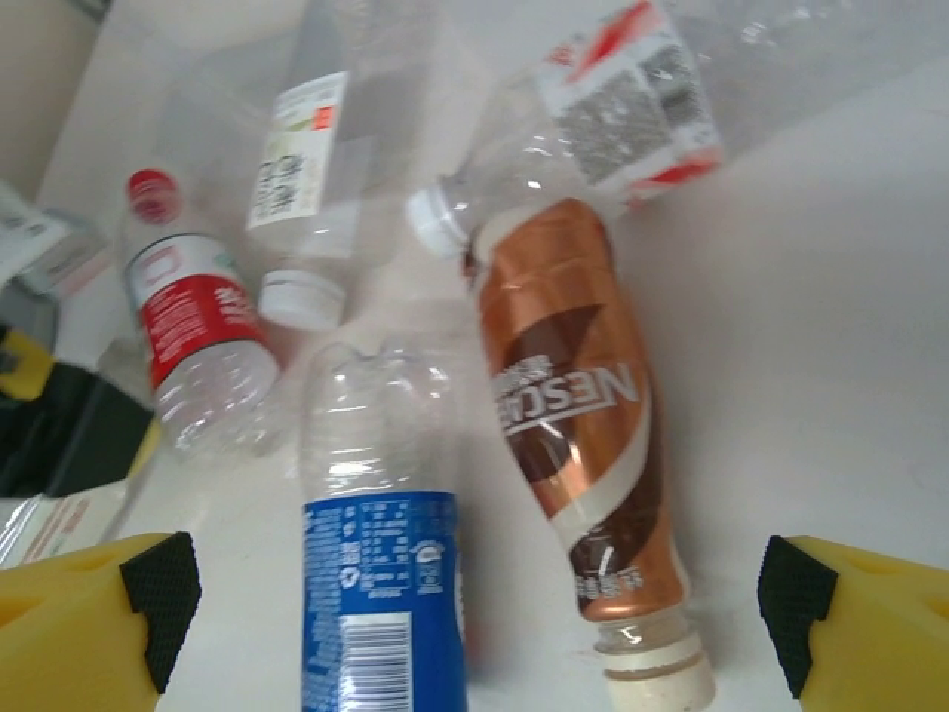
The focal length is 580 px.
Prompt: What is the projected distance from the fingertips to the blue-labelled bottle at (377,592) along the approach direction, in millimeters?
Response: 71

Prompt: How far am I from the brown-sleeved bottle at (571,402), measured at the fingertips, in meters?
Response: 0.089

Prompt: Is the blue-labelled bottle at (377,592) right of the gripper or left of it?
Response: left

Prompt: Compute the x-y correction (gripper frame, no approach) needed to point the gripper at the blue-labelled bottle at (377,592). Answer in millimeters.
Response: left by 34, then down by 88

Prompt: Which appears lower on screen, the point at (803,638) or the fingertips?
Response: the point at (803,638)

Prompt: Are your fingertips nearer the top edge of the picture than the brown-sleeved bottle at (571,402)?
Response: no

